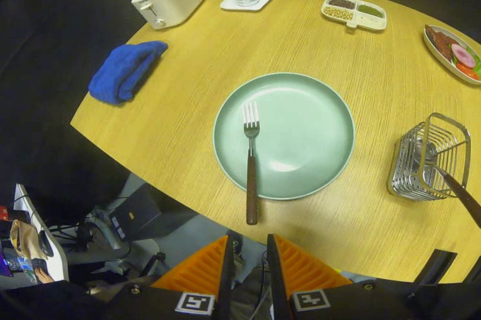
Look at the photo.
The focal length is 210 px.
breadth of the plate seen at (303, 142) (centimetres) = 20.5
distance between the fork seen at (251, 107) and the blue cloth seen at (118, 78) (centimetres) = 30.1
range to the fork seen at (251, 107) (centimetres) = 33.1
